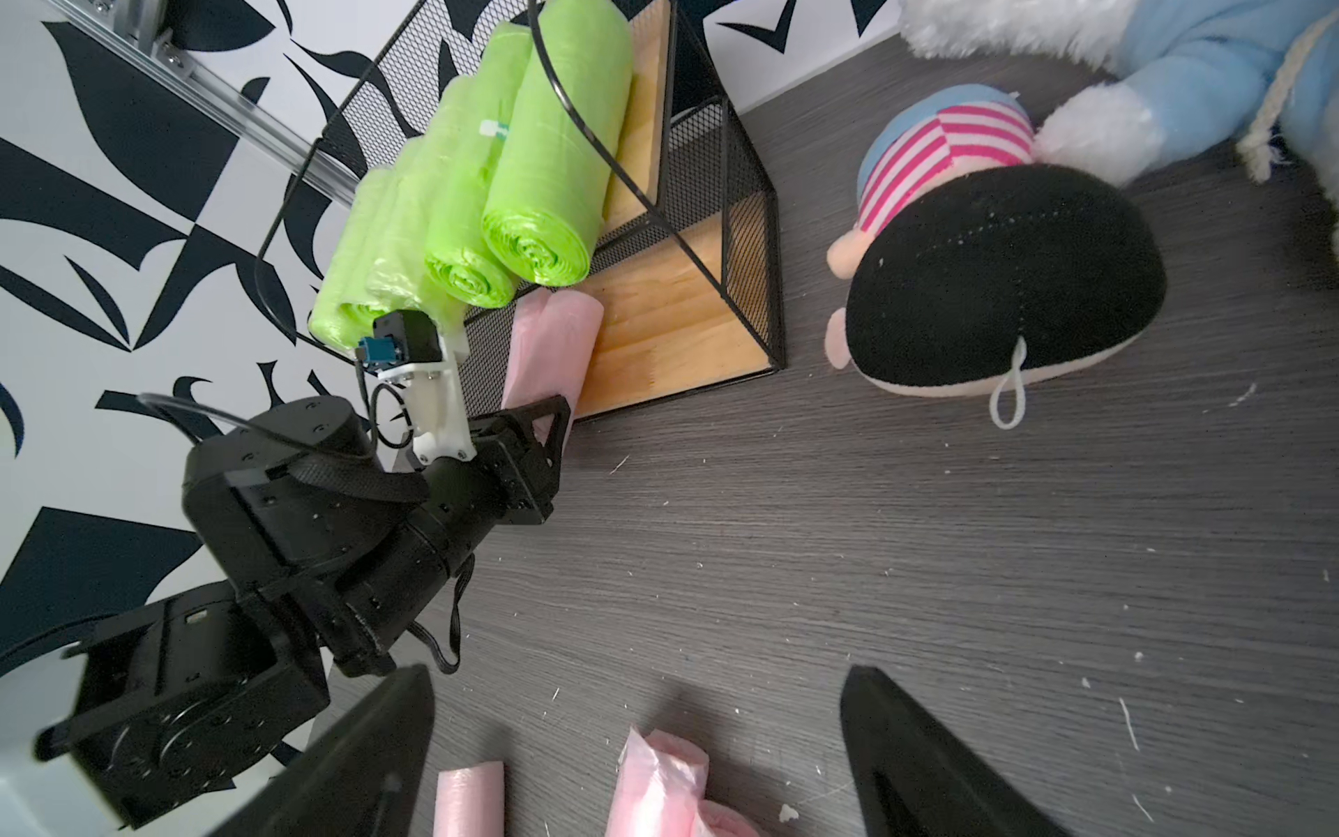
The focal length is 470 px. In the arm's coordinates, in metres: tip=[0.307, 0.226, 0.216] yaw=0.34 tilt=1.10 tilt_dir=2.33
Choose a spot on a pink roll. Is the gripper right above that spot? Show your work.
Pink roll: pixel (563, 340)
Going straight down, the gripper lands at: (900, 692)
Offset right in the picture ~ -0.203 m
Offset up in the picture ~ 0.257 m
Picture right, in the arm's axes = (cos(yaw), sin(yaw)) = (cos(0.34), sin(0.34)) = (0.943, 0.333)
Picture up, in the arm's axes = (-sin(yaw), cos(yaw)) = (-0.333, 0.943)
Move = offset right * picture right + offset up * picture up = -0.203 * (0.943, 0.333) + 0.257 * (-0.333, 0.943) = (-0.277, 0.175) m
New position = tip + move = (0.307, 0.226) + (-0.277, 0.175) = (0.030, 0.401) m
Length of the move = sqrt((-0.277)**2 + 0.175**2) = 0.328 m
Lined up (within 0.02 m)? 0.328 >= 0.02, so no
